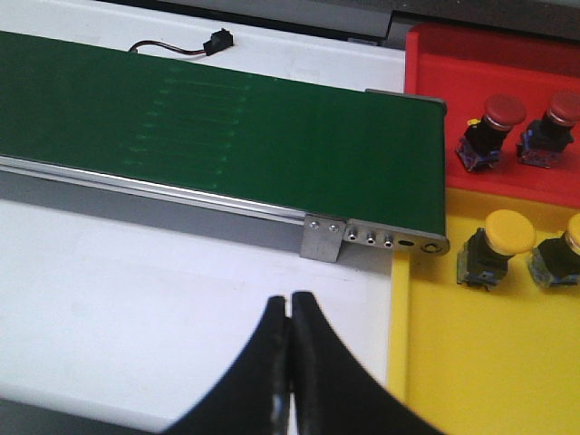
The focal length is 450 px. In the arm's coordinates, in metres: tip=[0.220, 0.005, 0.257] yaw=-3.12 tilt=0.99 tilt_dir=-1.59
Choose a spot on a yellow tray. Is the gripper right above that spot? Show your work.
Yellow tray: pixel (489, 363)
Where the gripper would land: below the picture
Gap right in the picture ≈ 0.165 m
Gap up in the picture ≈ 0.065 m
Picture right, in the arm's axes = (cos(yaw), sin(yaw)) = (cos(-3.12), sin(-3.12)) = (-1.000, -0.022)
Picture up, in the arm's axes = (-sin(yaw), cos(yaw)) = (0.022, -1.000)
Move = gap right × picture right + gap up × picture up = 0.165 × (-1.000, -0.022) + 0.065 × (0.022, -1.000) = (-0.164, -0.069) m
Goal = tip + move = (0.220, 0.005) + (-0.164, -0.069) = (0.056, -0.064) m
Length of the move = √((-0.164)² + (-0.069)²) = 0.178 m
Lined up (within 0.02 m)? 0.178 ≥ 0.02, so no
